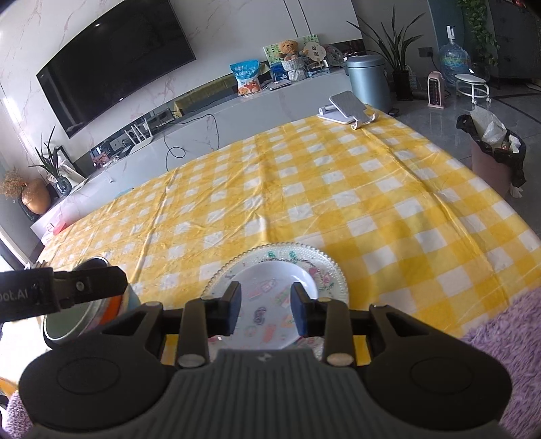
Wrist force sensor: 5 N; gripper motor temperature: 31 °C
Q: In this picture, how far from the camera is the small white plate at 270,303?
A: It's 221 mm away.
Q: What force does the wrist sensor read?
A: The wrist force sensor reads 5 N.
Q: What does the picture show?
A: A black gripper is in front of a table with a yellow and white striped cloth, where a plain pale plate sits on a patterned one, with a television on the wall behind.
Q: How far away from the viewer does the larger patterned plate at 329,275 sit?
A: The larger patterned plate at 329,275 sits about 222 mm away.
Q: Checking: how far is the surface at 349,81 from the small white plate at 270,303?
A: Around 1592 mm, point to point.
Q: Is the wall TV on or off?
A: It looks off.
